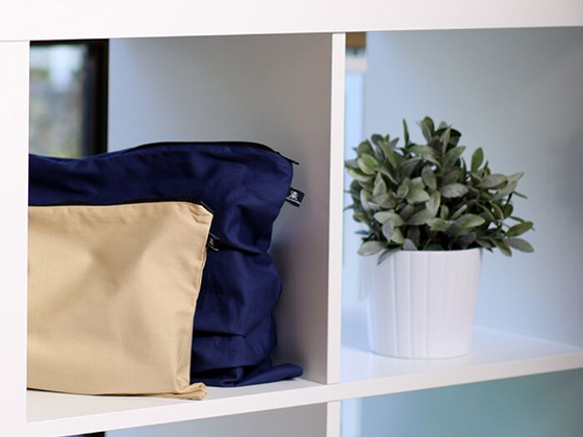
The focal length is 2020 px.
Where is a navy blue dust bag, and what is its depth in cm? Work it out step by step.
Location: (231, 239)
Edges: (131, 150), (300, 373)
Span in pixels = sqrt((300 - 131)^2 + (373 - 150)^2) = 280 px
Real span: about 27.7 cm
Distance from the camera = focal length * real span / span in pixels = 2020 * 27.7 / 280 = 199.8 cm
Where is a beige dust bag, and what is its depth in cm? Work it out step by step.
Location: (115, 297)
Edges: (94, 394), (135, 203)
Span in pixels = sqrt((135 - 94)^2 + (394 - 203)^2) = 195 px
Real span: about 18.9 cm
Distance from the camera = focal length * real span / span in pixels = 2020 * 18.9 / 195 = 195.8 cm
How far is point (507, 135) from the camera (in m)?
2.293
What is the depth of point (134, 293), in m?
1.943
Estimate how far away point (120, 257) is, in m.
1.955
